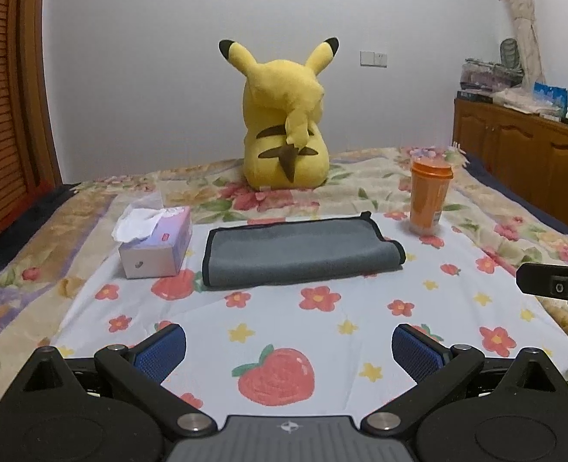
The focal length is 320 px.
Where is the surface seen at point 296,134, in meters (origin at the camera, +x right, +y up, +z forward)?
(0.031, 0.236, 0.766)

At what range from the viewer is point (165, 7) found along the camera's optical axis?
4.477ft

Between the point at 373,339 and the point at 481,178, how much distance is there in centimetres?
89.4

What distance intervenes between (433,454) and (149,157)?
6.353 feet

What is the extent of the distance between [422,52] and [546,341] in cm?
190.9

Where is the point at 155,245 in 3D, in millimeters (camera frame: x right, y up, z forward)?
(-189, -19, 448)

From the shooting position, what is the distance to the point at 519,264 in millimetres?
486

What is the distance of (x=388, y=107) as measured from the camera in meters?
1.792

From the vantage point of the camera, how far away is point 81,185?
941mm

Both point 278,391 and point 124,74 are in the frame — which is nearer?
point 278,391

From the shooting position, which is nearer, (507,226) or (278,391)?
(278,391)

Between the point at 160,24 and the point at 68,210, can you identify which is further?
the point at 160,24

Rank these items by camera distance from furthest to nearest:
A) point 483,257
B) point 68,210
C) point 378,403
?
point 68,210 → point 483,257 → point 378,403

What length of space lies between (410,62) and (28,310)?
2091mm

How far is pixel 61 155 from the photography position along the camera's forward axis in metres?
1.621

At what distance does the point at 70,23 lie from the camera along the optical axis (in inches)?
50.05

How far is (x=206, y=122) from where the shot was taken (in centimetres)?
170.0

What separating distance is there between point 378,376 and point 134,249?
1.228 ft

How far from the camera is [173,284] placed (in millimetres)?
449

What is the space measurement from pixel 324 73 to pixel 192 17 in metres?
0.820

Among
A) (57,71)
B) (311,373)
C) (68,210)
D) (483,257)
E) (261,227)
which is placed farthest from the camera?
(57,71)

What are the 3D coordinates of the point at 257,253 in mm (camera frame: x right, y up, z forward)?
(-41, -35, 498)

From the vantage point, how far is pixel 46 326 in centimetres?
36.8
